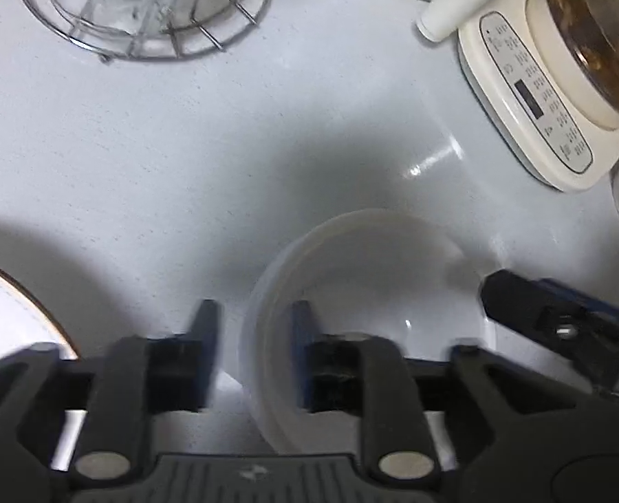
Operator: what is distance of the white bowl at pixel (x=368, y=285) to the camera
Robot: approx. 20.0 cm
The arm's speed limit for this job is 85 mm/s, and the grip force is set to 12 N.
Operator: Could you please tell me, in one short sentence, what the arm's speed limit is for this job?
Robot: The arm's speed limit is 85 mm/s.
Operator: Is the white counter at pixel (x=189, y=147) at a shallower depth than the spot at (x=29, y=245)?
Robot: no
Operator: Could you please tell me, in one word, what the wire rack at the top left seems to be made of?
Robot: Metal
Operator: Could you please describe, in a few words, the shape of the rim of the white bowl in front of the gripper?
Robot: Round, like a circle.
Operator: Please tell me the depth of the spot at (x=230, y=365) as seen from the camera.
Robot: approx. 24.3 cm
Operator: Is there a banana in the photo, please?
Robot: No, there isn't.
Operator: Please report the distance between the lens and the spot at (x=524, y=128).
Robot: approx. 32.9 cm
